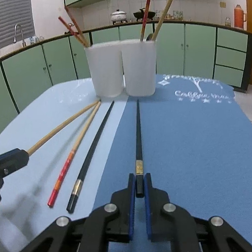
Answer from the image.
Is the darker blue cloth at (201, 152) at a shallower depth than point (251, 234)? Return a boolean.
False

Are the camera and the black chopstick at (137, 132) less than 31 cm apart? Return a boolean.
True

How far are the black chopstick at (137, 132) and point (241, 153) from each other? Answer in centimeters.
15.1 cm.

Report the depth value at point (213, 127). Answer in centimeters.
22.1 cm.

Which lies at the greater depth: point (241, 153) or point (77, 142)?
Point (77, 142).

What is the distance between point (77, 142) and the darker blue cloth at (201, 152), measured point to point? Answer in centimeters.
17.9 cm.

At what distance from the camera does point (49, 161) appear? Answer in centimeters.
20.3 cm.

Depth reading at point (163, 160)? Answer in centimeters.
18.1 cm.

